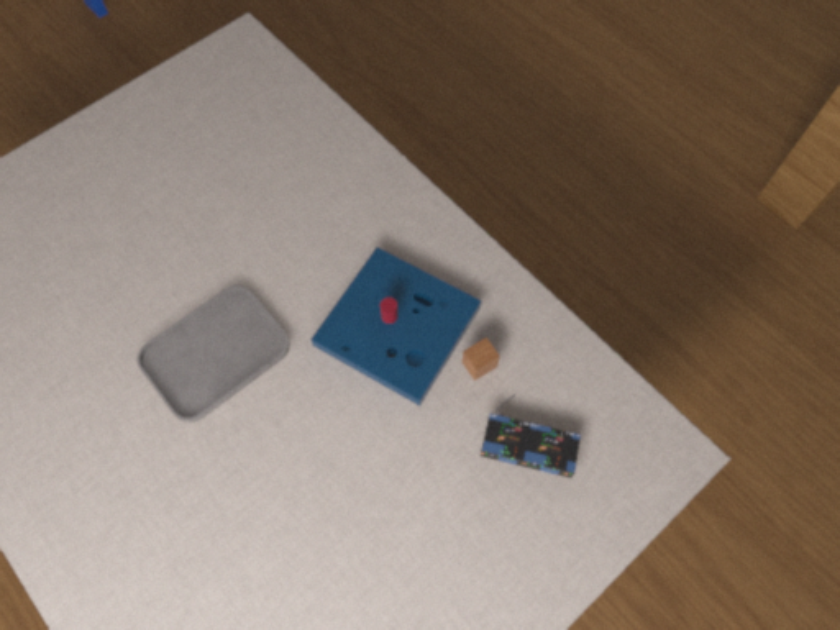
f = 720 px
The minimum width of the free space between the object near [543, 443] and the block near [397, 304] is 10.2 centimeters.
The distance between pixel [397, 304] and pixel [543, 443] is 32.5 centimeters.
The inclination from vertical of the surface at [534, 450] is 90 degrees.
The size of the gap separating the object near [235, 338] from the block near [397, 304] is 3.8 centimeters.
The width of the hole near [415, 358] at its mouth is 3.0 centimeters.
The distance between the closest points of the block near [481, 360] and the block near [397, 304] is 2.0 centimeters.
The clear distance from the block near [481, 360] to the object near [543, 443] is 6.6 centimeters.
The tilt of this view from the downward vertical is 25 degrees.
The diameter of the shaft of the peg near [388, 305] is 2.7 centimeters.
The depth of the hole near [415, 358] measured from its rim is 1.2 centimeters.
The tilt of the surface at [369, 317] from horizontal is 0 degrees.
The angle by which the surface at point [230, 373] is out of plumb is 90 degrees.
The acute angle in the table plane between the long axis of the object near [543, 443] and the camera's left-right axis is 14 degrees.
